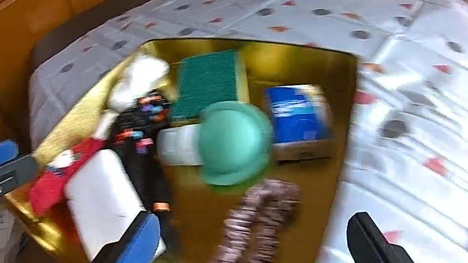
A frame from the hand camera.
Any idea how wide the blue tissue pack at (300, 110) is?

Approx. 0.052 m.

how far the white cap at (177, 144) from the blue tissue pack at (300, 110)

Approx. 0.109 m.

